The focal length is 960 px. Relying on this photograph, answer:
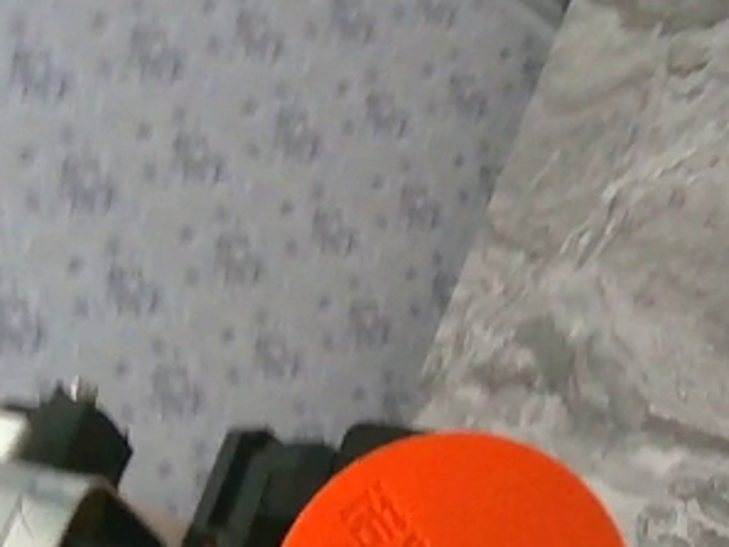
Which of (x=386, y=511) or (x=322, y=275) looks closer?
(x=386, y=511)

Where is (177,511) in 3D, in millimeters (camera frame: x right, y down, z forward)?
(-146, 189, 783)

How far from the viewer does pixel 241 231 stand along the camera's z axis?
2.637 ft

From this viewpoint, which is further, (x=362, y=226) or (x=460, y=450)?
(x=362, y=226)

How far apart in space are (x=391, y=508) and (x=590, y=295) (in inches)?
20.98

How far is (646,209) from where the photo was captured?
0.630 metres

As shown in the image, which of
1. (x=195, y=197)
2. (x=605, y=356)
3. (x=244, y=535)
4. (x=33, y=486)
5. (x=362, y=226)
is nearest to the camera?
(x=33, y=486)

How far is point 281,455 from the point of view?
0.222m

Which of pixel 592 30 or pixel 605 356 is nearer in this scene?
pixel 605 356

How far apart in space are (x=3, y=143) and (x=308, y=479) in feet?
1.933

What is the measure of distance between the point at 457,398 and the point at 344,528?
604 mm

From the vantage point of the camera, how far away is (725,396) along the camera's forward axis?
500 millimetres

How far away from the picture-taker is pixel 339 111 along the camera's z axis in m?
0.838

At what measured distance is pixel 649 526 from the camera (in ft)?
1.664

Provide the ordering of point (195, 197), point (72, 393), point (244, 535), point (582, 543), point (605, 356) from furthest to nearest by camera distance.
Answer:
point (195, 197) > point (605, 356) > point (244, 535) > point (72, 393) > point (582, 543)

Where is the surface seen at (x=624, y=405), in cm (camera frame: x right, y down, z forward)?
(15.7, 8.0, 56.5)

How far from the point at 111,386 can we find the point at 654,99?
0.463m

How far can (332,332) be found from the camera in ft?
2.747

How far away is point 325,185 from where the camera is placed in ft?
2.733

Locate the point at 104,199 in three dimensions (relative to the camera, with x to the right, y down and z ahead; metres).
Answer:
(-0.196, -0.056, 0.758)

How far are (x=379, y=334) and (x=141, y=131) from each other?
0.263 m

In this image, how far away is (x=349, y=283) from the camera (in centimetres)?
84.3

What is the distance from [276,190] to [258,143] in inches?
1.61
